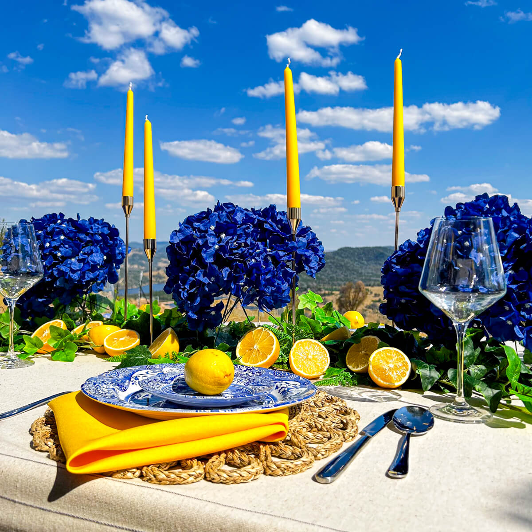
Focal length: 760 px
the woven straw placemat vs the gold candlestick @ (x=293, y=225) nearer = The woven straw placemat
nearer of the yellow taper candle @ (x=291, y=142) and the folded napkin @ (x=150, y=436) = The folded napkin
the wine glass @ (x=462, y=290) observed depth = 911 millimetres
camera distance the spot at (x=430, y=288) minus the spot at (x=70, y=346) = -376 millimetres
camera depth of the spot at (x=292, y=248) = 1194 millimetres
